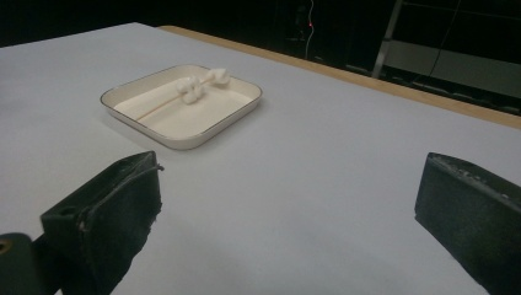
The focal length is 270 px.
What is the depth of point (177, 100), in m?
0.34
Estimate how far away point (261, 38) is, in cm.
156.7
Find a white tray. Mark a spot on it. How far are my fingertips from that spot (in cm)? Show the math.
Where the fingertips would meet: at (281, 168), depth: about 11.2 cm
White tray: at (181, 125), depth: about 29.5 cm
Ahead = object depth - fingertip depth = 29.5 - 11.2 = 18.3 cm
Right of the fingertips: about -9.5 cm
Down from the fingertips: about -3.3 cm
Distance = sqrt(ahead^2 + right^2 + down^2) = sqrt(18.3^2 + (-9.5)^2 + (-3.3)^2) = 20.9 cm
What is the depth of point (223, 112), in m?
0.32
